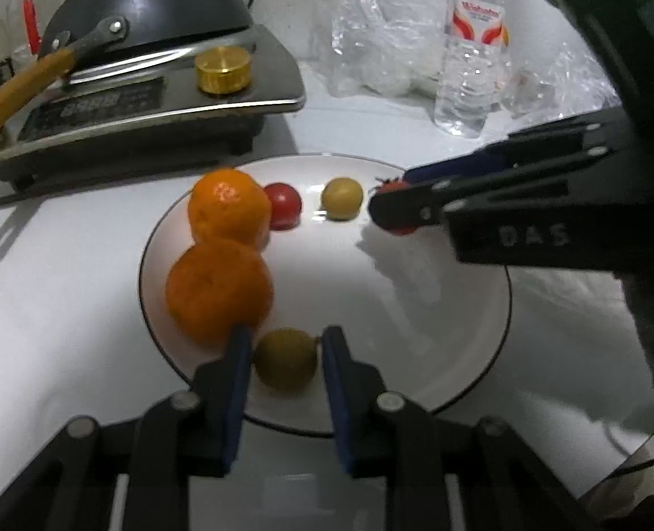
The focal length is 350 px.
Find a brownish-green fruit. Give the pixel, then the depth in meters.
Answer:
(284,361), 0.112 meters

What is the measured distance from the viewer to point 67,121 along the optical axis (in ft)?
0.613

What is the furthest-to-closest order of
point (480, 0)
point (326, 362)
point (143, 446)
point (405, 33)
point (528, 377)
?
point (405, 33), point (480, 0), point (528, 377), point (326, 362), point (143, 446)

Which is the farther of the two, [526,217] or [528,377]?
[528,377]

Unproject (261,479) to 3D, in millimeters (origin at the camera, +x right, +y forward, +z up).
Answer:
(-22, 111, -80)

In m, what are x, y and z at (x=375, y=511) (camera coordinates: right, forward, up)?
(0.021, 0.105, -0.091)

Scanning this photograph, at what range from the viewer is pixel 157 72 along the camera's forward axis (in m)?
0.228

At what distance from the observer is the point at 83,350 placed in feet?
0.453

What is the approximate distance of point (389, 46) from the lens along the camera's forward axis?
1.130 feet

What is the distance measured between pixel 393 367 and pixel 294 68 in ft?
0.735

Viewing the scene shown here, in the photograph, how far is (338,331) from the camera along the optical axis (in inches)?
4.61

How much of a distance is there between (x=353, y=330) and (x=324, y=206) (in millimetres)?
80

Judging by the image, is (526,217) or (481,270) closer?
(526,217)

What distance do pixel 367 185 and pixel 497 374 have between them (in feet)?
0.449

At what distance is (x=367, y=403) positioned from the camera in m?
0.082

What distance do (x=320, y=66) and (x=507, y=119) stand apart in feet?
0.922

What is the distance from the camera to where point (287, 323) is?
155 millimetres

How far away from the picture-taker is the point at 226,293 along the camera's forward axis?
122 millimetres
